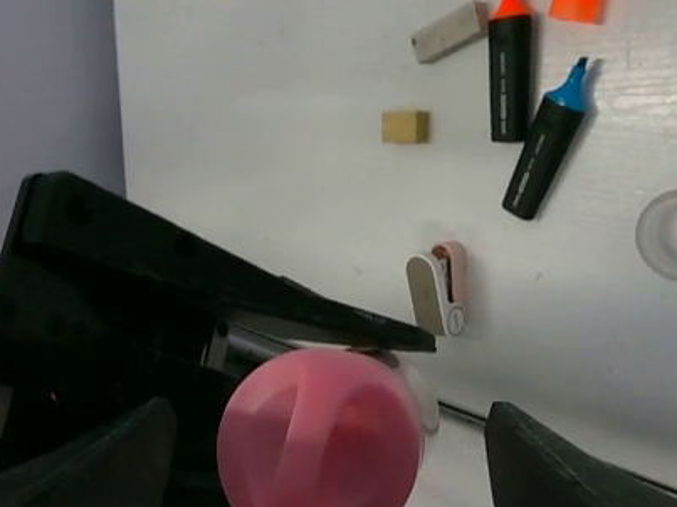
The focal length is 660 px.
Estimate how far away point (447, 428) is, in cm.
50.4
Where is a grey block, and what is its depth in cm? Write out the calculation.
Position in the image: (451, 32)
Opposite edges: (413, 51), (490, 12)
Span in pixels = √((490 - 413)² + (51 - 12)²) = 86 px
Actual span ≈ 5.7 cm
Depth = focal length · actual span / span in pixels = 660 · 5.7 / 86 = 43.7 cm
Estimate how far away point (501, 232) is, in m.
0.44
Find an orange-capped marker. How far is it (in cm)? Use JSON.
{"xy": [506, 57], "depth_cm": 39.6}
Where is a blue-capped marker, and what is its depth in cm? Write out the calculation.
Position in the image: (543, 140)
Opposite edges: (517, 217), (584, 58)
Span in pixels = √((584 - 517)² + (217 - 58)²) = 173 px
Actual span ≈ 9.8 cm
Depth = focal length · actual span / span in pixels = 660 · 9.8 / 173 = 37.4 cm
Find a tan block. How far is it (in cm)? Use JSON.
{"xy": [405, 128], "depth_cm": 46.5}
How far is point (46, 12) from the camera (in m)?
0.73
